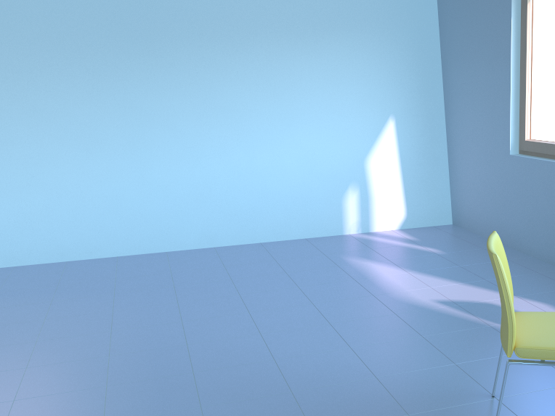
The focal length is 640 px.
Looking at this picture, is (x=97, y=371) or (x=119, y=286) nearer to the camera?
(x=97, y=371)

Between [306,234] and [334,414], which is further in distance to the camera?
[306,234]

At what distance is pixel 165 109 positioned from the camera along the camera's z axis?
5171 millimetres

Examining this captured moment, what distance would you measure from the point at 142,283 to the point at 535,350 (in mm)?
2958

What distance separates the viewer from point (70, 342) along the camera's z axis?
3511 millimetres

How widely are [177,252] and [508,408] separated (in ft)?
10.9

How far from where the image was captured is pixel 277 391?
2.79 meters

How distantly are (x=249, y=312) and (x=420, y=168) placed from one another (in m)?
2.53

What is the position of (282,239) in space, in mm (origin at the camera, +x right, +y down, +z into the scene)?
(42, 266, 5489)

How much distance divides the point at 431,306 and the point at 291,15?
284cm

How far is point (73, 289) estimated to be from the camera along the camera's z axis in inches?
176

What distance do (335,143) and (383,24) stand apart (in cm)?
111

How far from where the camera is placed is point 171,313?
3.86 m

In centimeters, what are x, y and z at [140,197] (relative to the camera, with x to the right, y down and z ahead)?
(-110, -9, 524)

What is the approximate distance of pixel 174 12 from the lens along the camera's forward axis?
5.16m

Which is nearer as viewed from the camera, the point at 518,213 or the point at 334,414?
the point at 334,414

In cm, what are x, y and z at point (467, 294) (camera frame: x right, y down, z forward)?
(115, 52, 386)

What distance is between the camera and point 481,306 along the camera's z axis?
3.65 meters

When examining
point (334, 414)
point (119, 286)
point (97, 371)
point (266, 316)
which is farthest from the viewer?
point (119, 286)

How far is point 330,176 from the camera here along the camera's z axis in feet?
17.9

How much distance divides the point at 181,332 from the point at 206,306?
42 centimetres

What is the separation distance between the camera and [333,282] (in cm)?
426

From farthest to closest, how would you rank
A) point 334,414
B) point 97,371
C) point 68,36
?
point 68,36 > point 97,371 > point 334,414
